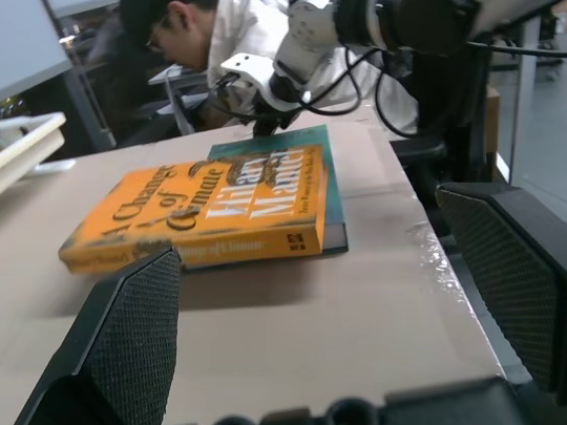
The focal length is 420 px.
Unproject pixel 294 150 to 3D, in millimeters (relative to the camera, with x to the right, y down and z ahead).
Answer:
(11, -64, 430)

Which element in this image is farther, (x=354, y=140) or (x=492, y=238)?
(x=354, y=140)

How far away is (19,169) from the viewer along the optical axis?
1.866 ft

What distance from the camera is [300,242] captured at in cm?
31.2

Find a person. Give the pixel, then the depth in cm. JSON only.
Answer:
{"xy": [194, 13], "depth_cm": 87.1}

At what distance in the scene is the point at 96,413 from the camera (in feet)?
0.216

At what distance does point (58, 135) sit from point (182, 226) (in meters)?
0.476

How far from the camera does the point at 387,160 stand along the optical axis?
48.8cm

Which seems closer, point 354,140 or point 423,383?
point 423,383

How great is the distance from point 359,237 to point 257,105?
220mm

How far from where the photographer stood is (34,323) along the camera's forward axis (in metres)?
0.339

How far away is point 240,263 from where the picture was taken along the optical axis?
37.7 cm

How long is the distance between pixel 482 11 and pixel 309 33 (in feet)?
0.556

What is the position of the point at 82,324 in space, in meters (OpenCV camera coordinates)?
(-0.035, 0.019, 0.070)

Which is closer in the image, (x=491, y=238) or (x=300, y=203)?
(x=491, y=238)

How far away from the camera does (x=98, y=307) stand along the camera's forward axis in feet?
0.238

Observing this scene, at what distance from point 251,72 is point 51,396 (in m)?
0.460

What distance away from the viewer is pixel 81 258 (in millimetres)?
333
